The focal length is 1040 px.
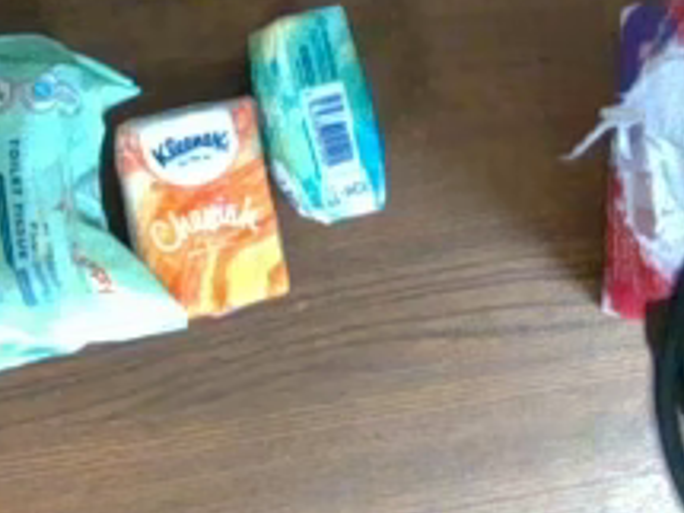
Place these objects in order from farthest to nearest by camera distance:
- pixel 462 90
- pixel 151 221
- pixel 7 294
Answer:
pixel 462 90, pixel 151 221, pixel 7 294

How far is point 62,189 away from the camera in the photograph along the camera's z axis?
347 mm

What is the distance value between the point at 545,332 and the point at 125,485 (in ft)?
0.613

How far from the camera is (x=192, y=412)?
0.412 meters

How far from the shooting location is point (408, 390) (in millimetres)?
439

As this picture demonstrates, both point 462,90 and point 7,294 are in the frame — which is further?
point 462,90

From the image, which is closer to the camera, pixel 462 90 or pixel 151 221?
pixel 151 221

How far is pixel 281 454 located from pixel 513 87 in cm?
17.9

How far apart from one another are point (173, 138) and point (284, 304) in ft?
0.281

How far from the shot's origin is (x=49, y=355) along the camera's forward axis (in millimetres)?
392

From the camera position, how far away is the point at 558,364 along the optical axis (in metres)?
0.458

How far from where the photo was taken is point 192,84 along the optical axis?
0.398 metres

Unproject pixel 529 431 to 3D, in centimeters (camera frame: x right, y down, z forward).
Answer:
(7.8, 7.4, 45.7)

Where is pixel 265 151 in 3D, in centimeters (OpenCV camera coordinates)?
(-2.9, -4.0, 38.8)

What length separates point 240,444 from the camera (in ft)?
1.375

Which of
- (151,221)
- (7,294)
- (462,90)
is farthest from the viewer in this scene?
(462,90)

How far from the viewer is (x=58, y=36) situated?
38.0 centimetres

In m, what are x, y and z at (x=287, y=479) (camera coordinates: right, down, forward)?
(-0.023, 0.089, 0.427)

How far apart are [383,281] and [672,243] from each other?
112mm

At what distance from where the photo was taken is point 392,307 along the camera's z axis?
1.419 feet

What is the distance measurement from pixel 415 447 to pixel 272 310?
0.085m

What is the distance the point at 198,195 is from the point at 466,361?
0.140m
